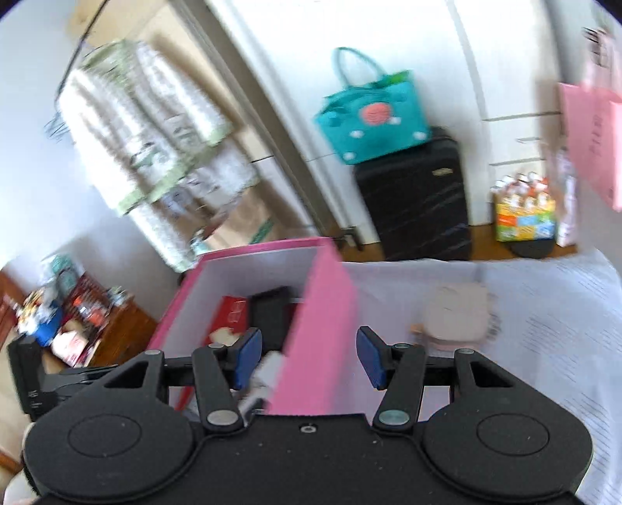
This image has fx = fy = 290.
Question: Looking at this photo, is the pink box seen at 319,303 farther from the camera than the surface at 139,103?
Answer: No.

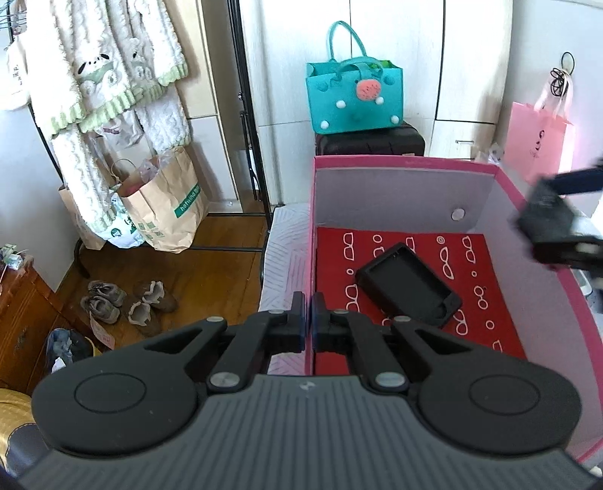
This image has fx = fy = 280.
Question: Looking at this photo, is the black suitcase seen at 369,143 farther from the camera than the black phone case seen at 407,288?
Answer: Yes.

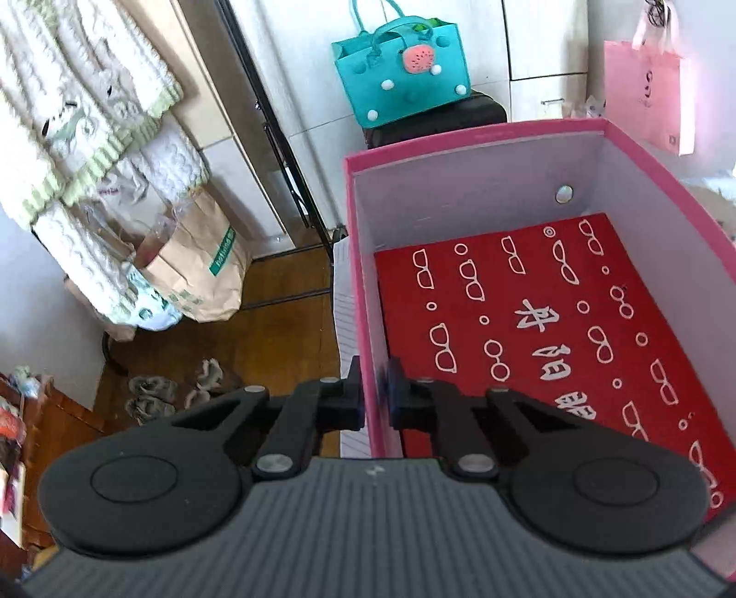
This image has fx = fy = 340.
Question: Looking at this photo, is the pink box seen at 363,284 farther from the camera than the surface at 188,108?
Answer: No.

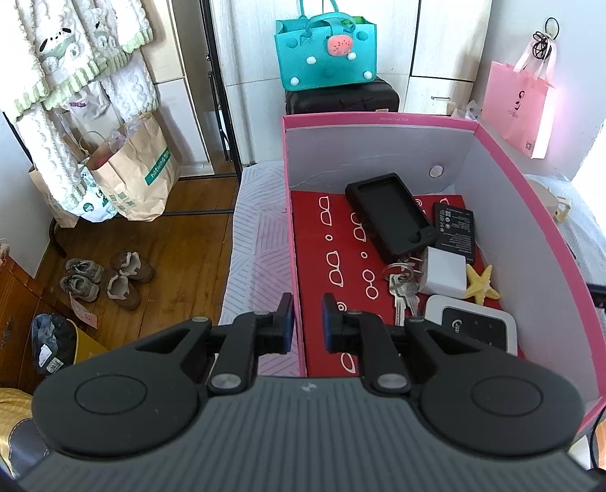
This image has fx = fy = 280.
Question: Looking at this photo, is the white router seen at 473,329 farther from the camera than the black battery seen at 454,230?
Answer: No.

